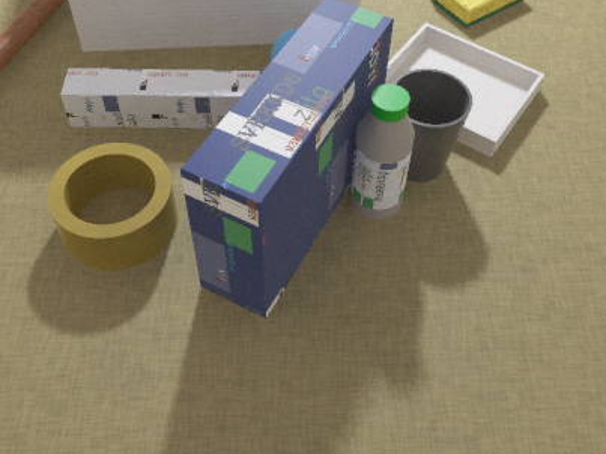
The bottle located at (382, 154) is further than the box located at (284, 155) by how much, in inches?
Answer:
approximately 3.5 inches
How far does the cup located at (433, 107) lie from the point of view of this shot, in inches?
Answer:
approximately 26.9 inches
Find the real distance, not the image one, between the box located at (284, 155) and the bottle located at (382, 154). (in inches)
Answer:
approximately 4.6 inches
